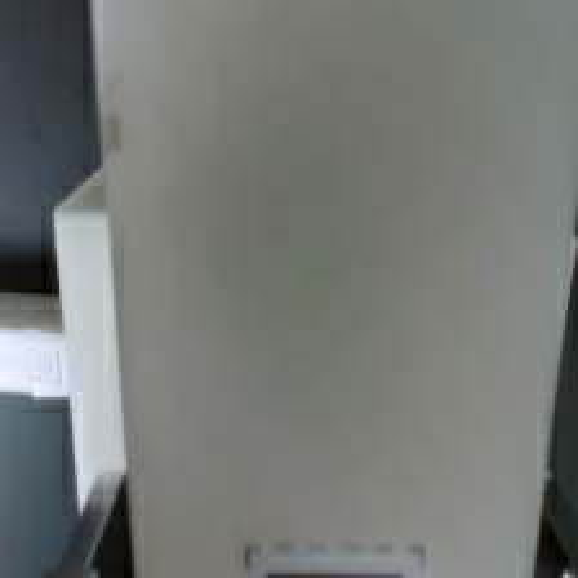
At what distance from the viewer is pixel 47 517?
0.844 ft

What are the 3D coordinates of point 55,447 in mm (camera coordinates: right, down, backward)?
(-144, 56, -248)

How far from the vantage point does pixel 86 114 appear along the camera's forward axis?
217 mm

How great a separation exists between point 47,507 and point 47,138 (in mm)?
130

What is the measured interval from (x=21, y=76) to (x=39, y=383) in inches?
3.57

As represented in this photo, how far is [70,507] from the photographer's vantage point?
256mm

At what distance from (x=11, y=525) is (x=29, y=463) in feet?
0.100

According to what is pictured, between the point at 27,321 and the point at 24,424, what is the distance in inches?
2.02

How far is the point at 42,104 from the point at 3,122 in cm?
2.2

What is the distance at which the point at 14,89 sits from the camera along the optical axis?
21.3 centimetres

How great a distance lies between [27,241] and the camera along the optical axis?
8.98 inches

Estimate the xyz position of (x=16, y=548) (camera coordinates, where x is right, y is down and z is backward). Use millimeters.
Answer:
(-177, 95, -261)

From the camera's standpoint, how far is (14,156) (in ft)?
0.720

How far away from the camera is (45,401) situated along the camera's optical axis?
0.242 m

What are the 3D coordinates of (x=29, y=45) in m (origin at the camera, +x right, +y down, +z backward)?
(-0.136, -0.069, -0.210)

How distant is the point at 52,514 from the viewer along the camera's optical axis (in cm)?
25.7

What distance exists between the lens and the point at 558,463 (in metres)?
0.266
